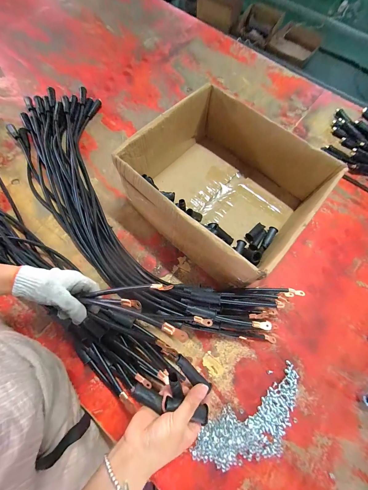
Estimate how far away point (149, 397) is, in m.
0.294
